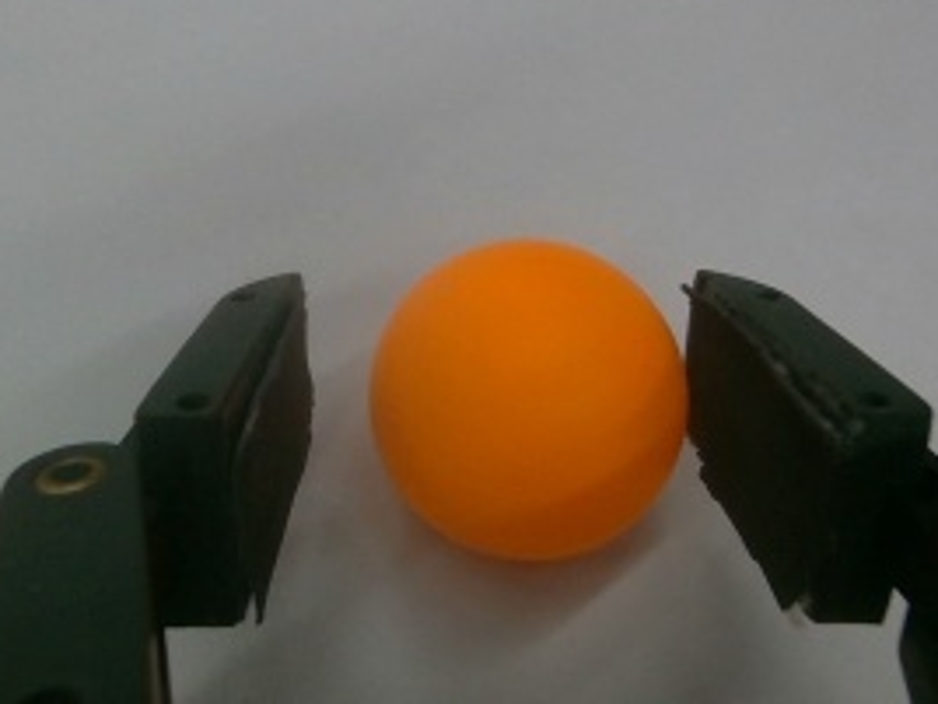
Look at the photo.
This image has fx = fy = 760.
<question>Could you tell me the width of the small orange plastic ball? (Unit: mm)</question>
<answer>approximately 36 millimetres</answer>
